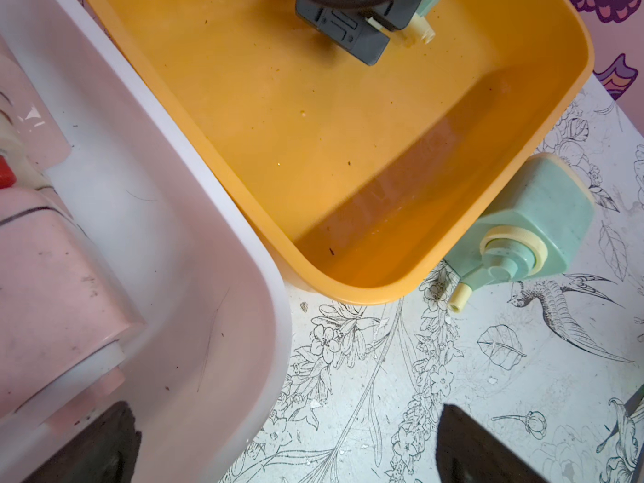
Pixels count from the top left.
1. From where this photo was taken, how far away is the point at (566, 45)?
298 mm
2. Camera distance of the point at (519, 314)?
285 mm
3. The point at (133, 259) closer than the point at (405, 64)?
yep
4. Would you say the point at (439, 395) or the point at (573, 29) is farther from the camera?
the point at (573, 29)
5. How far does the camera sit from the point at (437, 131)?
292 mm
